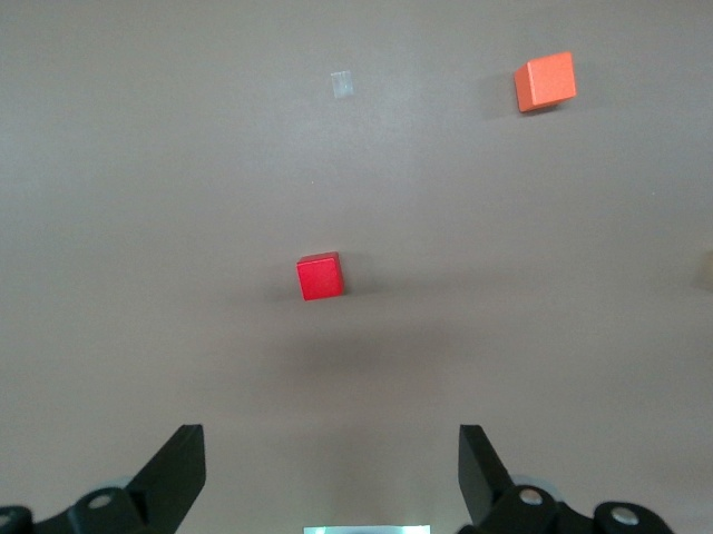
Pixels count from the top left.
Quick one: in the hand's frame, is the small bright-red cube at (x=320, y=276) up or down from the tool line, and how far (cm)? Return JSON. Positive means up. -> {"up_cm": 2.5}
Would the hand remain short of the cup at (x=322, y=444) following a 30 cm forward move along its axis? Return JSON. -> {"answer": null}
